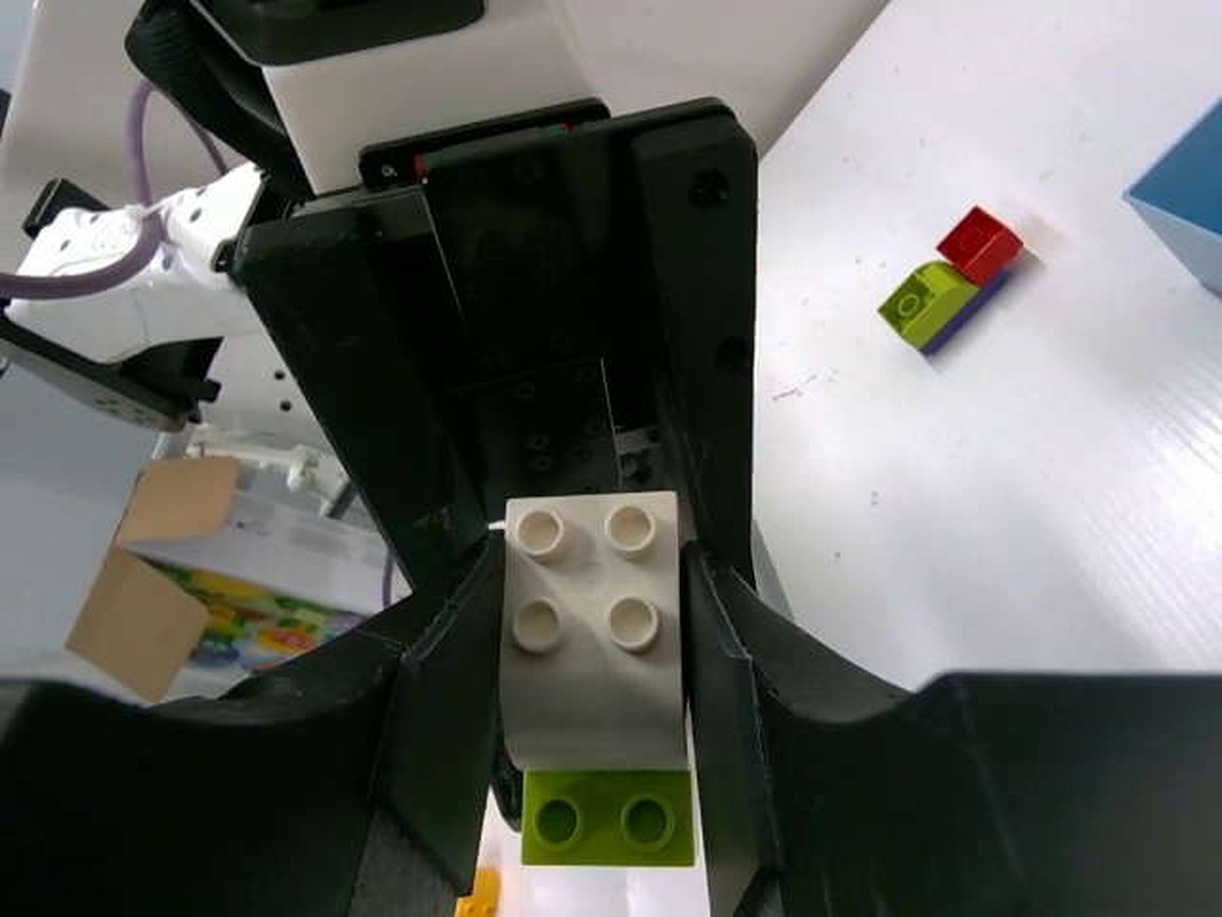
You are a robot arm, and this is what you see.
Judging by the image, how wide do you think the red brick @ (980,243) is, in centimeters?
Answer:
3.7 cm.
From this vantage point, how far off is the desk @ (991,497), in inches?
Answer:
15.2 in.
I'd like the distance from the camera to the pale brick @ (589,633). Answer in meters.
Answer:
0.127 m.
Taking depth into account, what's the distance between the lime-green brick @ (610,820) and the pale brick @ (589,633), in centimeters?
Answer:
3.6 cm.
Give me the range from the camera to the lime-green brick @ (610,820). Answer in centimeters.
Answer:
13.4 cm.
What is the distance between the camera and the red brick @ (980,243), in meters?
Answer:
0.414 m.
